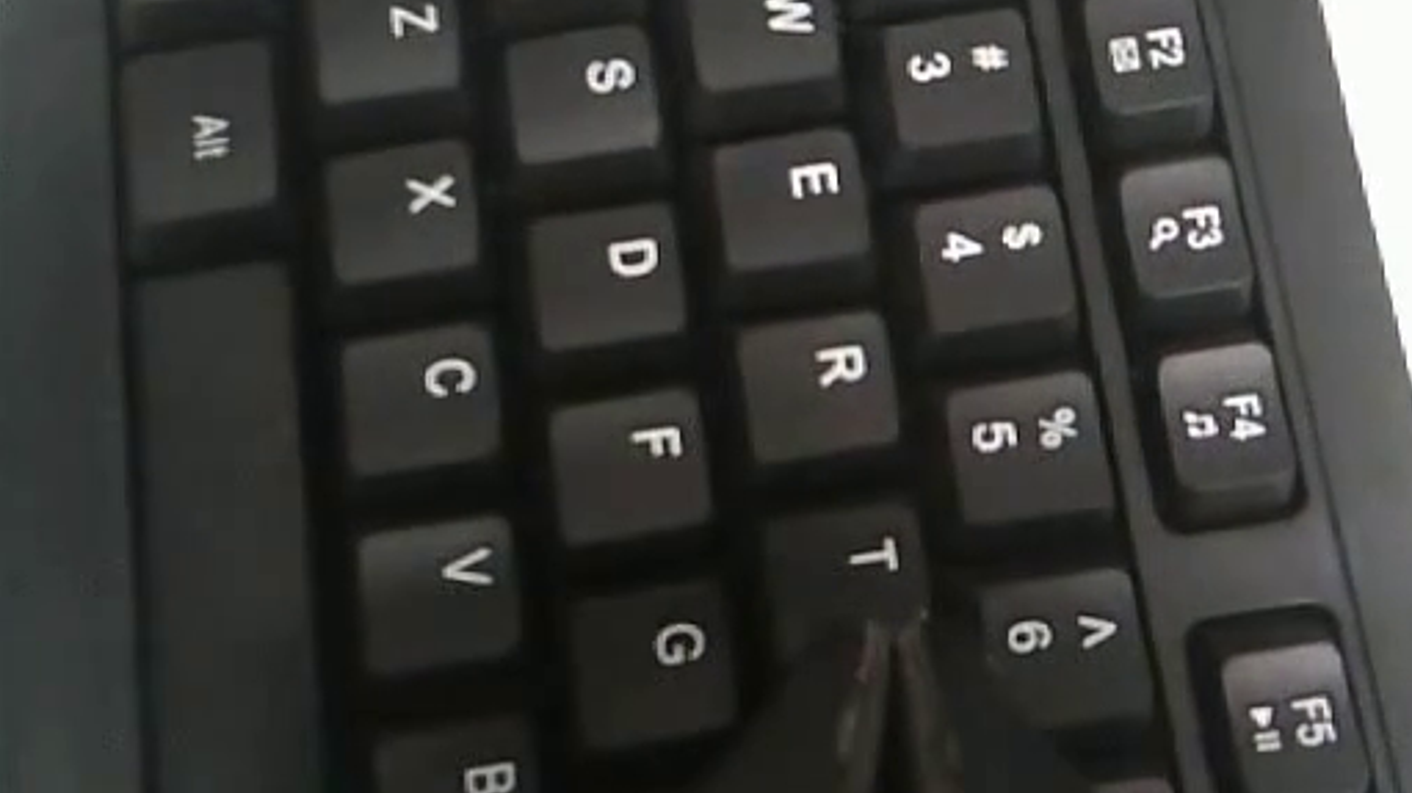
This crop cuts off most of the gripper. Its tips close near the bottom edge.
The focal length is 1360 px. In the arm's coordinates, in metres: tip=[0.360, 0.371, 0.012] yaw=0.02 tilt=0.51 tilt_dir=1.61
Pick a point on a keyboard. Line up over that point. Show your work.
Keyboard: pixel (595, 250)
Spot straight below the gripper: (889, 782)
Offset right in the image ~ -0.030 m
Offset up in the image ~ 0.051 m
Image right, in the arm's axes = (cos(yaw), sin(yaw)) = (cos(0.02), sin(0.02)) = (1.000, 0.020)
Image up, in the arm's axes = (-sin(yaw), cos(yaw)) = (-0.020, 1.000)
Move = offset right * image right + offset up * image up = -0.030 * (1.000, 0.020) + 0.051 * (-0.020, 1.000) = (-0.031, 0.050) m
Target = tip + move = (0.360, 0.371) + (-0.031, 0.050) = (0.329, 0.421) m
Distance to move = sqrt((-0.031)**2 + 0.050**2) = 0.059 m
Lined up before the move (within 0.02 m)? 0.059 >= 0.02, so no
